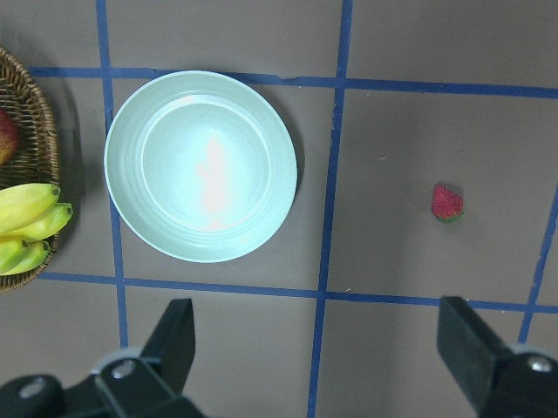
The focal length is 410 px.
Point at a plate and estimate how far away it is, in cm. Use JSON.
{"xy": [200, 161], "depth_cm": 42.9}
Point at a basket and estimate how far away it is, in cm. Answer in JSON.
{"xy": [36, 163], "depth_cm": 43.5}
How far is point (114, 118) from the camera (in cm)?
40.0
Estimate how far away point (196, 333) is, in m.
0.497
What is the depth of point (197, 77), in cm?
39.0
